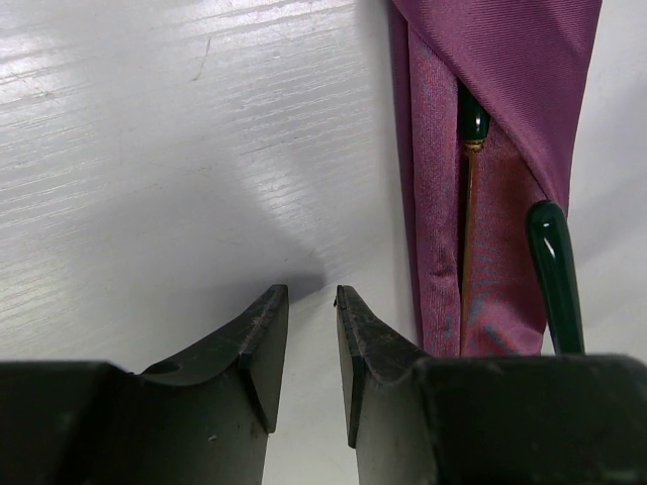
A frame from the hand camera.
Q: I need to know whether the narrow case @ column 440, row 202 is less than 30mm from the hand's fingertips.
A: No
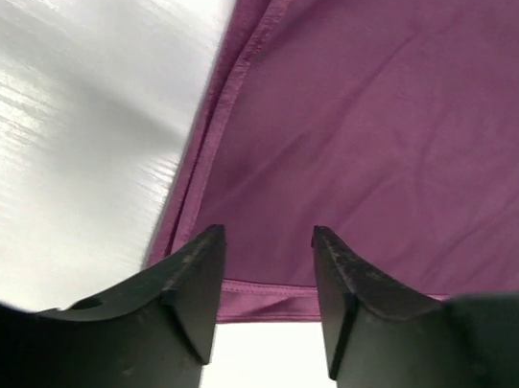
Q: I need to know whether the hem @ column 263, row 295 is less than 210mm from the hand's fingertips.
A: Yes
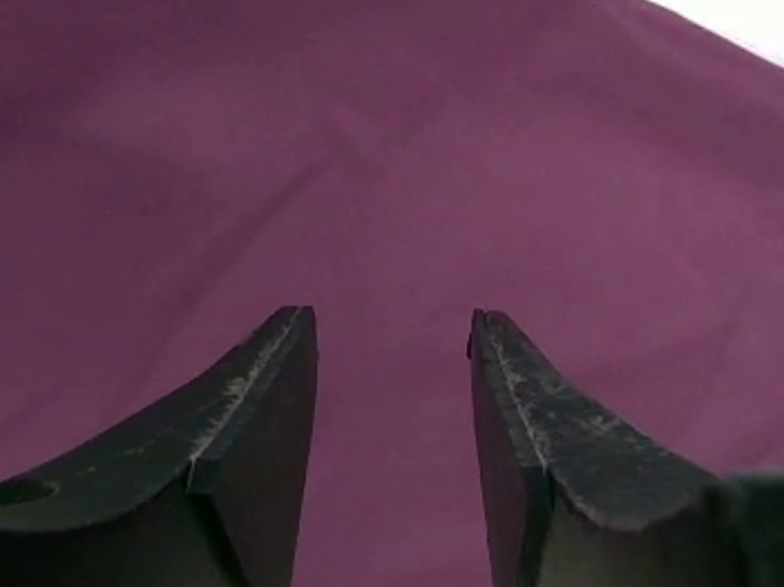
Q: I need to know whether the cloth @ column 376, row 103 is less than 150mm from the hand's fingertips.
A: Yes
